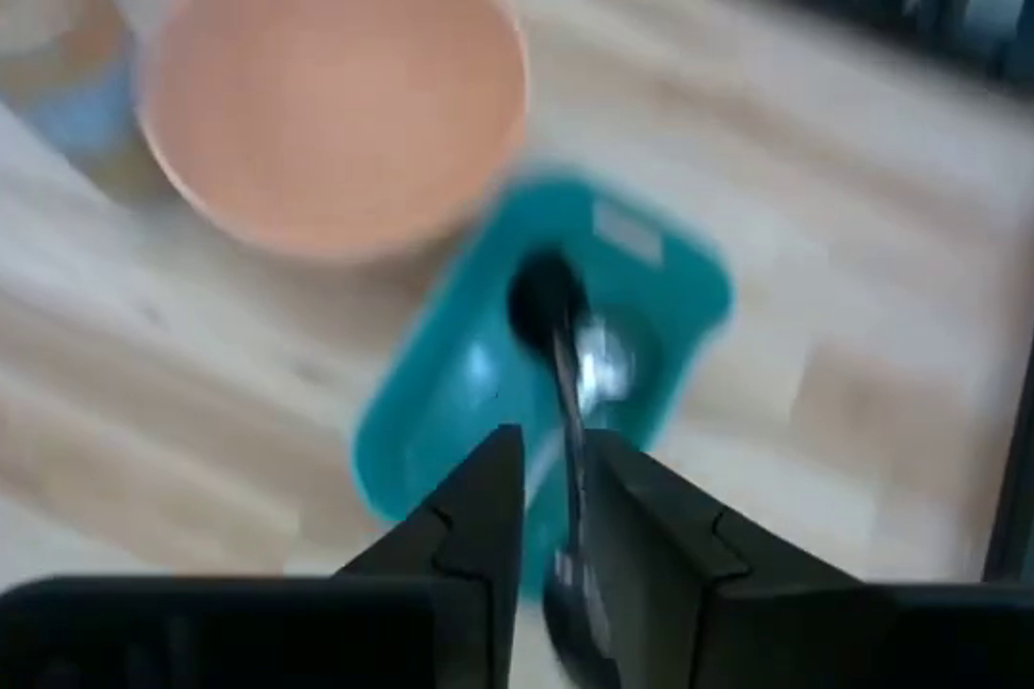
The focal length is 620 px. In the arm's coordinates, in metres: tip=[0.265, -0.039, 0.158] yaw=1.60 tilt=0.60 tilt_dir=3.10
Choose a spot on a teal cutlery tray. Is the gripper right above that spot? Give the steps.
Teal cutlery tray: pixel (466, 383)
Spot straight below the gripper: (502, 480)
Error right in the picture ≈ -0.017 m
Error up in the picture ≈ 0.044 m
Picture right, in the arm's axes = (cos(yaw), sin(yaw)) = (cos(1.60), sin(1.60)) = (-0.029, 1.000)
Picture up, in the arm's axes = (-sin(yaw), cos(yaw)) = (-1.000, -0.029)
Move = error right * picture right + error up * picture up = -0.017 * (-0.029, 1.000) + 0.044 * (-1.000, -0.029) = (-0.044, -0.018) m
Target = tip + move = (0.265, -0.039) + (-0.044, -0.018) = (0.221, -0.057) m
Distance to move = sqrt((-0.044)^2 + (-0.018)^2) = 0.048 m
Lined up (within 0.02 m)? 0.048 >= 0.02, so no
